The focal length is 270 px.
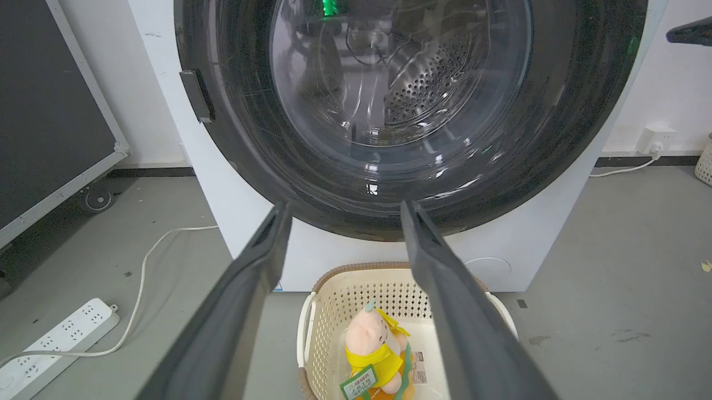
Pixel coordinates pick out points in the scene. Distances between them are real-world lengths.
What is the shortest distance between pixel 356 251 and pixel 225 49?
375 mm

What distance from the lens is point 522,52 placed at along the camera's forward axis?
12.47 inches

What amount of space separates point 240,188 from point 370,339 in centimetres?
30.5

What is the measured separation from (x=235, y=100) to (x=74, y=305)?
0.749m

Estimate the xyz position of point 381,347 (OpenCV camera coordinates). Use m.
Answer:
(0.044, 0.222, 0.389)

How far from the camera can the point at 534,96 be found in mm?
316

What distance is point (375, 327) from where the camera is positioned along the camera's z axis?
15.72 inches

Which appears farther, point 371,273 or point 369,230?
point 371,273

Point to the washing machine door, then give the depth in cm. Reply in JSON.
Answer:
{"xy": [562, 139], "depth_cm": 31.2}

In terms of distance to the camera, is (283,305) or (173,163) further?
(173,163)

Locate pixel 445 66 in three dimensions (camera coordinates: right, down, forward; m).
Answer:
(0.126, -0.170, 0.355)

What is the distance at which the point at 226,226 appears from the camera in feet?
1.604

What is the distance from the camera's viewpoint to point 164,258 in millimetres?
763

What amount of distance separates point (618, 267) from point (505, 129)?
0.597m

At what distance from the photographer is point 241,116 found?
0.341 metres

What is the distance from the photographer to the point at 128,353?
54.6cm

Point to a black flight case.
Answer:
(45,111)

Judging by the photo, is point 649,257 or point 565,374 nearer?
point 565,374

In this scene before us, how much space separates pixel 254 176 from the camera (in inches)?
14.89
